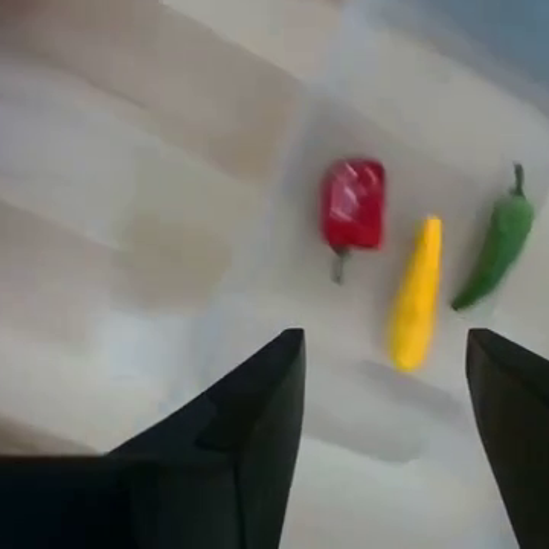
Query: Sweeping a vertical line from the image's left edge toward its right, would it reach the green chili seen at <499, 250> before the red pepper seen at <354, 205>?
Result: no
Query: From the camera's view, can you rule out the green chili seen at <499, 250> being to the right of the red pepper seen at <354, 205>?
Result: no
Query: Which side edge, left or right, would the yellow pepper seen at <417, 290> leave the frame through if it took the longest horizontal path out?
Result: left
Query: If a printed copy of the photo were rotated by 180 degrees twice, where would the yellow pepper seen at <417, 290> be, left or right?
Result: right
